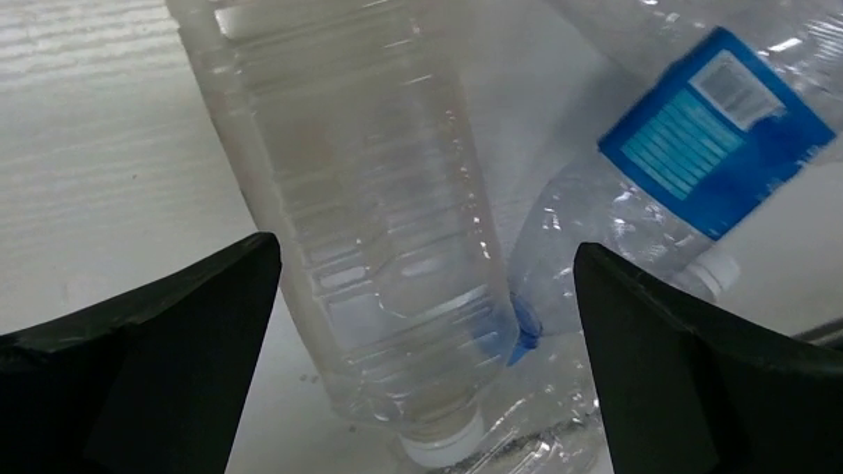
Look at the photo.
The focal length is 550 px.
Which direction, right or left, takes the gripper farther from the blue-labelled bottle @ [725, 121]?
Left.

Would the fingertips go beyond being level with the blue-labelled bottle @ [725, 121] if the gripper moved 50 mm the way it points?
No.

